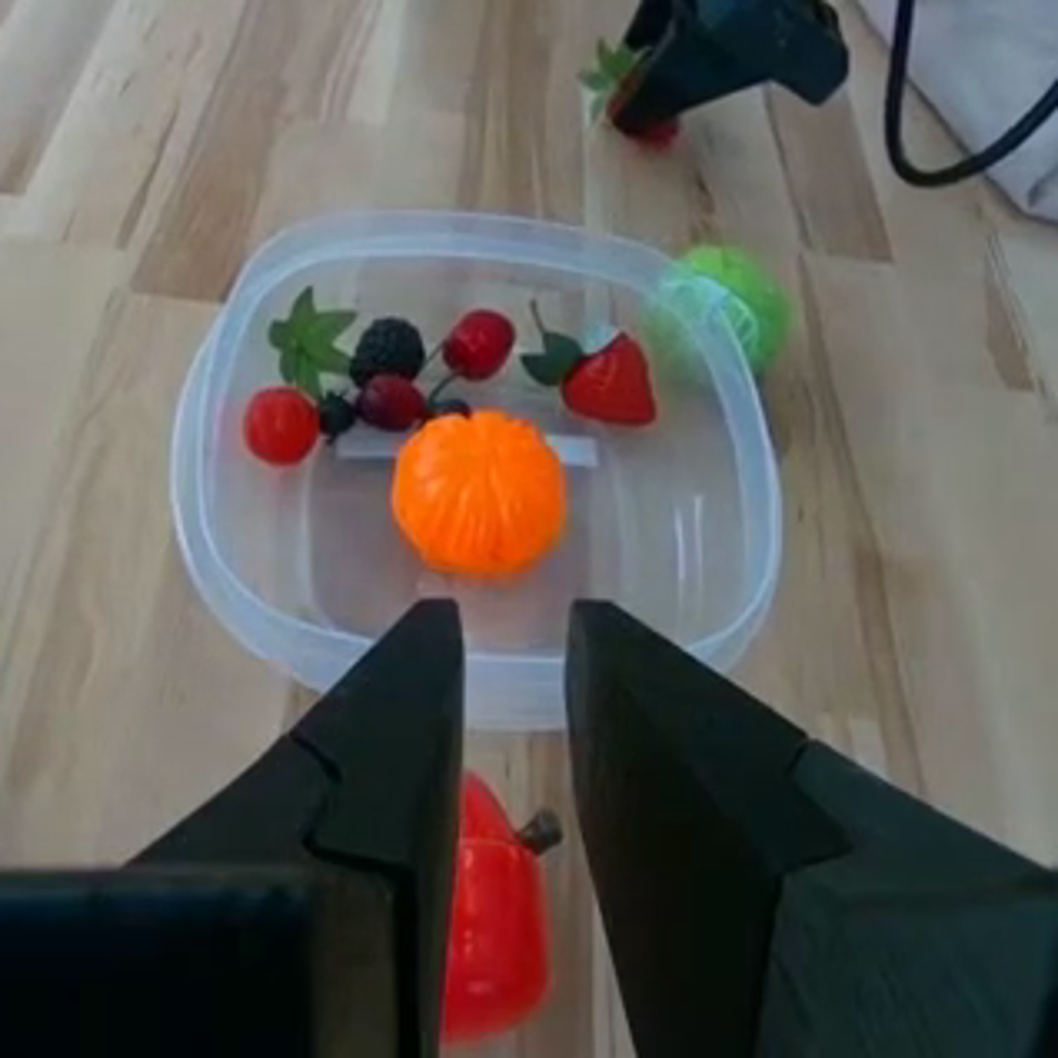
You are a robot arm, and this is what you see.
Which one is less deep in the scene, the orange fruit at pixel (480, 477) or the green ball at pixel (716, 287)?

orange fruit

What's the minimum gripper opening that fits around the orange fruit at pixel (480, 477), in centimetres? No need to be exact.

5

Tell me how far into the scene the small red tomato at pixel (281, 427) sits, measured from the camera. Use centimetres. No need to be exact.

34

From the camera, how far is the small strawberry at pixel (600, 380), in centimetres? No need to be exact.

36

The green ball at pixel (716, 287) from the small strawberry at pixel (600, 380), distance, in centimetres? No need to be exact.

6

